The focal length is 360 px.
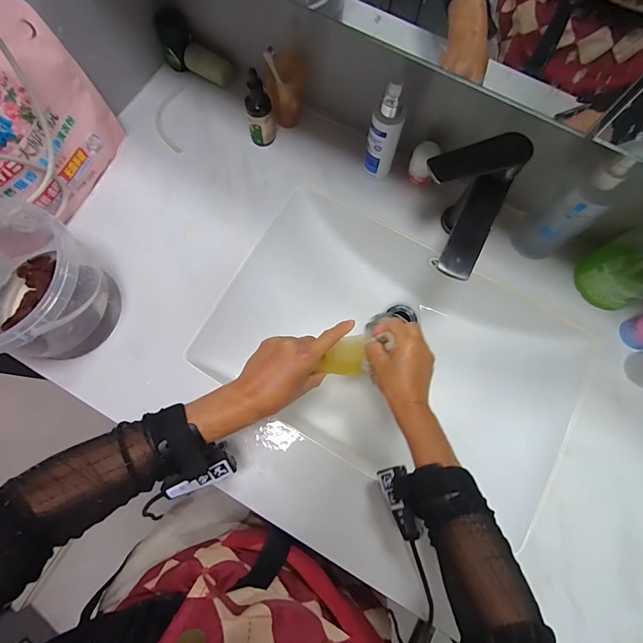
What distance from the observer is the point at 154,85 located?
0.599 metres

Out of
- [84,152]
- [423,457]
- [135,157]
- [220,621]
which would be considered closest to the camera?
[220,621]

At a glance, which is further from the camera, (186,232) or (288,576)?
(186,232)

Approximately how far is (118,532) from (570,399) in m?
0.633

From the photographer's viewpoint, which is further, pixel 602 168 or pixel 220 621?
pixel 602 168

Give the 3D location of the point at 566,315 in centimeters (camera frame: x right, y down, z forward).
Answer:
(35.5, -0.9, 52.8)

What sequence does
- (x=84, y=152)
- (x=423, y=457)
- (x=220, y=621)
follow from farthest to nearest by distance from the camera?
(x=84, y=152)
(x=423, y=457)
(x=220, y=621)

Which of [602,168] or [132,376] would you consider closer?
[602,168]

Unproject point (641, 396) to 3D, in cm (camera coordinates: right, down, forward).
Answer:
(41.5, 9.7, 47.3)

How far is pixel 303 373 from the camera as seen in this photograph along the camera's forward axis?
1.237 ft

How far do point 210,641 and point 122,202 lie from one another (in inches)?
21.23

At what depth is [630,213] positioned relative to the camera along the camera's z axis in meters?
0.461

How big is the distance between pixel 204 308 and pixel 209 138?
27.4 cm

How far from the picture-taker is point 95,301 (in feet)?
1.472

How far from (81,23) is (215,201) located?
26.3 centimetres

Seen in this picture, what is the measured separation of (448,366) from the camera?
0.634 meters

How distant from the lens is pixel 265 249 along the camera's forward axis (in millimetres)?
533

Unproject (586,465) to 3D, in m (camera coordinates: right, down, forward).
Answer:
(0.328, 0.178, 0.451)

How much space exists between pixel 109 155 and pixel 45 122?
109 millimetres

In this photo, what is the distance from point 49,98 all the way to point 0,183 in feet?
0.384

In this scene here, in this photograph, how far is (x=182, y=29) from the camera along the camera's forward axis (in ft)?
1.832

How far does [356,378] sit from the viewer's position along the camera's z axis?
23.86 inches

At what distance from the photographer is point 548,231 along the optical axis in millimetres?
468
